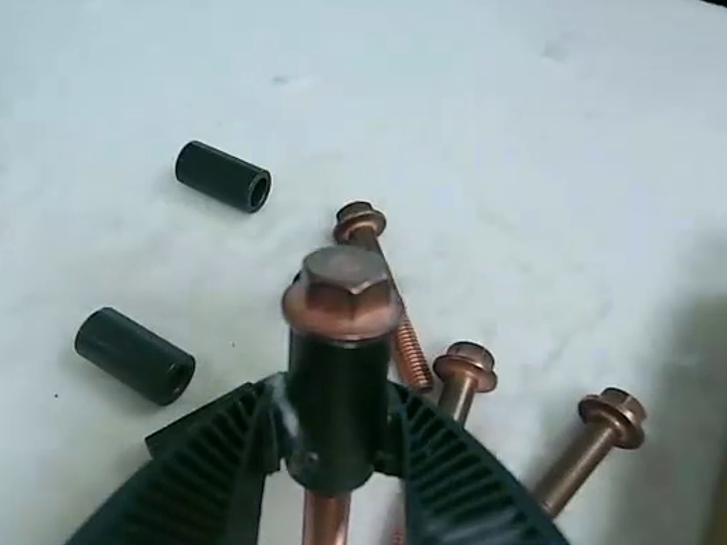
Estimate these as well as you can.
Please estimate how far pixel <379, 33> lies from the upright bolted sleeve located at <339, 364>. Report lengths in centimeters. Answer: 28.1 centimeters
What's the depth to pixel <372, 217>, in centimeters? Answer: 24.3 centimeters
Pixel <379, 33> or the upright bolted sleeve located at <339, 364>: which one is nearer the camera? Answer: The upright bolted sleeve located at <339, 364>
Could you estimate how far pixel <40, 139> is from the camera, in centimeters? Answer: 27.8 centimeters
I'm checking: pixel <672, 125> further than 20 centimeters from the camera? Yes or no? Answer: Yes
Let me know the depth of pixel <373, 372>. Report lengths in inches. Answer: 4.4 inches
